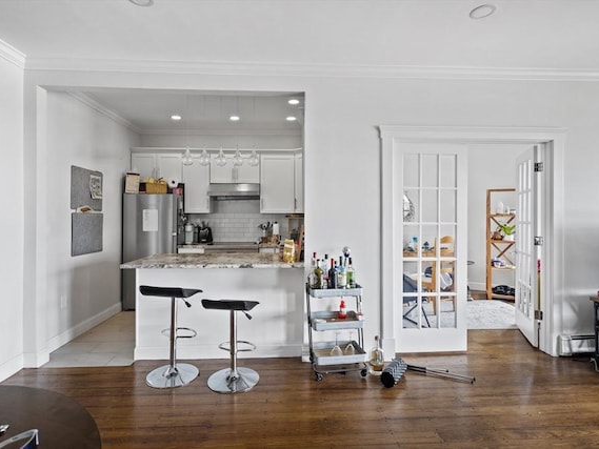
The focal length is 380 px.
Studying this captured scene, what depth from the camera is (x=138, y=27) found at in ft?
9.01

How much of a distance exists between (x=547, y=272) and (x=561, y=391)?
3.83ft

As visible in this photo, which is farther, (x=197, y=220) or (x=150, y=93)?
(x=197, y=220)

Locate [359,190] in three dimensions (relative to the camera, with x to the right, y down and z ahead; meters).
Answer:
(0.55, -0.31, 3.45)

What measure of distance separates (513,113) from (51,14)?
3.83 metres

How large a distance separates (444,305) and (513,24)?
99.3 inches

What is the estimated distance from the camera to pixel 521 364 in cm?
337

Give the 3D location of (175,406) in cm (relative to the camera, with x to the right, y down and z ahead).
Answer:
(-86, 125, 260)

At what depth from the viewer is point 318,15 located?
2.56 metres

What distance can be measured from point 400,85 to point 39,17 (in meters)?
2.86

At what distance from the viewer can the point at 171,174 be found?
5692mm

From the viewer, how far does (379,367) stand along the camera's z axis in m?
3.15

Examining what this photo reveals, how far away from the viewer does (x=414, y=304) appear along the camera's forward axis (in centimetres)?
365

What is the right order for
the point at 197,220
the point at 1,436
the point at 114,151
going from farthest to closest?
the point at 197,220
the point at 114,151
the point at 1,436

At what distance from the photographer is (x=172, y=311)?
300cm

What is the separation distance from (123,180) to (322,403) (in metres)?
4.18

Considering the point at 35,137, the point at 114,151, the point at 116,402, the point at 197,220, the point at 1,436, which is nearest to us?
the point at 1,436

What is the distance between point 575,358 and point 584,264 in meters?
0.88

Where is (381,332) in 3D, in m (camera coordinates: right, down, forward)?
(0.76, 1.00, 3.49)

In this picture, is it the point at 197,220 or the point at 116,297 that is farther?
the point at 197,220

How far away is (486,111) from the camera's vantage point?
3500 mm

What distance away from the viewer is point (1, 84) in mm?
3026
